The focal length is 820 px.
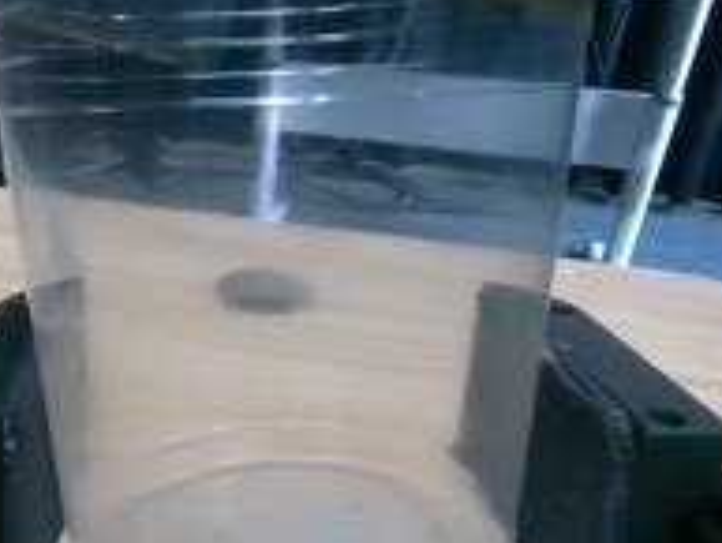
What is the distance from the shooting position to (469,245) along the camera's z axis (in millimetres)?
74

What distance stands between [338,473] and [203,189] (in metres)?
0.030

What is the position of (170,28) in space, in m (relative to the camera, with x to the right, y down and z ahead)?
(-0.014, -0.018, 0.061)

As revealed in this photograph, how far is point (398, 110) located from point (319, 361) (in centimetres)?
2.3

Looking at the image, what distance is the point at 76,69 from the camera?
0.205 ft

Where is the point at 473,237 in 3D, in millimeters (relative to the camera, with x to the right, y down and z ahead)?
(9, -3, 73)

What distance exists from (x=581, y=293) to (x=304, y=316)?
0.401 metres

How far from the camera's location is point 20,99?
0.214ft

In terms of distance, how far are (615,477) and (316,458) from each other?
2.7cm

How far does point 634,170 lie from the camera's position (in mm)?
1699

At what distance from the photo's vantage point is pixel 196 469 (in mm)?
75

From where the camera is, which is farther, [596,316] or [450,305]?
[596,316]

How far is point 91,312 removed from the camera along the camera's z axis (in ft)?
0.234

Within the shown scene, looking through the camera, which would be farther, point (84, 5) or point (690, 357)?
point (690, 357)

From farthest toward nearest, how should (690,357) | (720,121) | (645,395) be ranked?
(720,121) > (690,357) > (645,395)

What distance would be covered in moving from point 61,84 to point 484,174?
36 mm

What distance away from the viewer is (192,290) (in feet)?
0.228

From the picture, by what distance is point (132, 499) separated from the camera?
0.077m

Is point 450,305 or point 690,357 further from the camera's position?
point 690,357

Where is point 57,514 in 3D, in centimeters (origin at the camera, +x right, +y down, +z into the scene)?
(-3.2, 2.6, 8.2)

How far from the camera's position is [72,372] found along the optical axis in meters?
0.075

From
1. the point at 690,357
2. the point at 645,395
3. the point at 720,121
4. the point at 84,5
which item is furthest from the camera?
the point at 720,121

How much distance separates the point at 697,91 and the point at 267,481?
226.6cm
